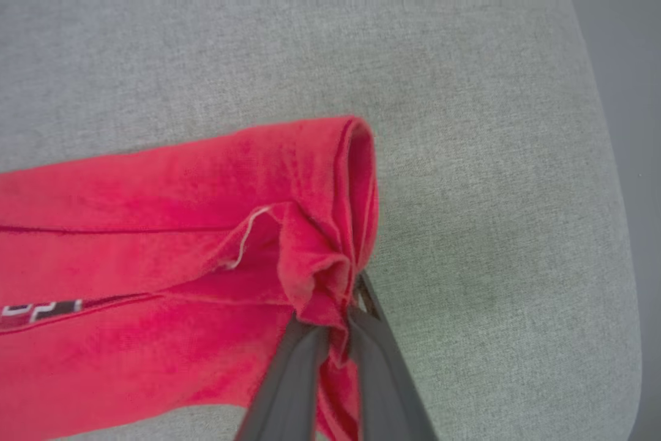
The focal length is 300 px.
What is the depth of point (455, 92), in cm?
15.5
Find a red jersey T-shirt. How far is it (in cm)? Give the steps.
Pixel: (157, 245)
Endpoints: (160, 148), (160, 413)
Size in pixels = 413 - 148 = 265 px
True size ~ 12.3 cm
Distance = focal length * true size / size in pixels = 300 * 12.3 / 265 = 13.9 cm
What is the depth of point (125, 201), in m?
0.134
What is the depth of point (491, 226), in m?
0.149
